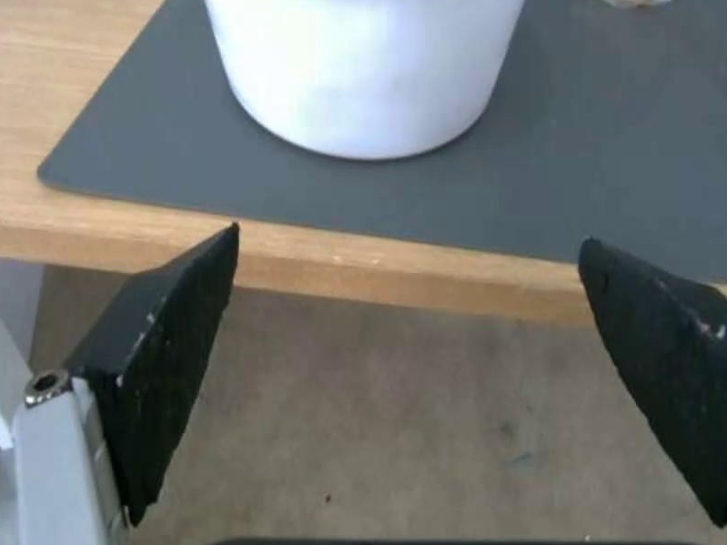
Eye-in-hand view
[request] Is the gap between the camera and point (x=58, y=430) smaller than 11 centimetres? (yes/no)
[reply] yes
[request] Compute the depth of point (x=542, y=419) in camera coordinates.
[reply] 107.0 centimetres
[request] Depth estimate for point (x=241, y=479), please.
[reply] 101.5 centimetres
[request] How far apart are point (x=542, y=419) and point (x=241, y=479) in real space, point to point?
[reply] 71.3 centimetres
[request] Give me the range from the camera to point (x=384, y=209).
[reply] 25.3 centimetres
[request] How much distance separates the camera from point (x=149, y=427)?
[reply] 8.6 centimetres
